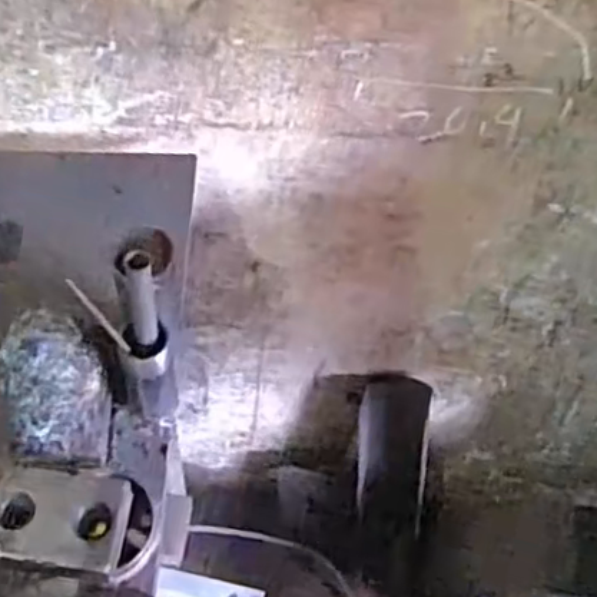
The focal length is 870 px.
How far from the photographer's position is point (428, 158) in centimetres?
94.7

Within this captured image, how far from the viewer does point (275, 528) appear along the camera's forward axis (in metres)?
1.534

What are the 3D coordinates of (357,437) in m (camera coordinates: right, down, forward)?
(0.087, 0.211, 1.309)

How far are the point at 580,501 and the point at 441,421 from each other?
0.885 feet

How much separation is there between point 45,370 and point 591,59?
56.9 centimetres

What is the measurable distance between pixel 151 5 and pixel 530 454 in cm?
94.5

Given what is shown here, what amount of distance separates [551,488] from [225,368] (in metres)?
0.580

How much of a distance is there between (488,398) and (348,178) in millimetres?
503

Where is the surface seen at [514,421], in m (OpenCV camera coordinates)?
(0.327, 0.192, 1.362)

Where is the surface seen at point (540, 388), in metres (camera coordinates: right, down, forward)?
(0.343, 0.134, 1.288)

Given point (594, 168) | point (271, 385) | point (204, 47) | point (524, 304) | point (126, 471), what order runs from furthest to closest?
point (271, 385) → point (524, 304) → point (594, 168) → point (204, 47) → point (126, 471)

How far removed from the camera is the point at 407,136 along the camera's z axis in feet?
3.043

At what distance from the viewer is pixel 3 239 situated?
0.815 metres

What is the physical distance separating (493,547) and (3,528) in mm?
1046

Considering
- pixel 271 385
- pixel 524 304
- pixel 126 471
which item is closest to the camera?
pixel 126 471

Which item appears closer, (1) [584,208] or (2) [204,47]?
(2) [204,47]

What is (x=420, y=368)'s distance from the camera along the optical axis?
4.137ft

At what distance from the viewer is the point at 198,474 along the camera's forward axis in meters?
1.532

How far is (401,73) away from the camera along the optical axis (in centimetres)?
86.9

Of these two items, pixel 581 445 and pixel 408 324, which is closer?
pixel 408 324

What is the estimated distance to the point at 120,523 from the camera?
2.054ft

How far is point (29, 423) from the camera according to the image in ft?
2.123

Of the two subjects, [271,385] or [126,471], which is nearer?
[126,471]
